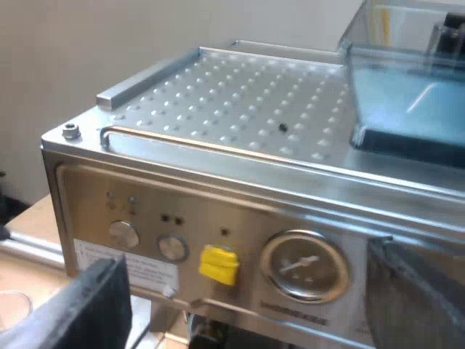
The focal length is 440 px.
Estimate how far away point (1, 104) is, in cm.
96.5
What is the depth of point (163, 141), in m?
0.23
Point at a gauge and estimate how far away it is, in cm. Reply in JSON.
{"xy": [304, 265], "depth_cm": 22.5}
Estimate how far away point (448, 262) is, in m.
0.20
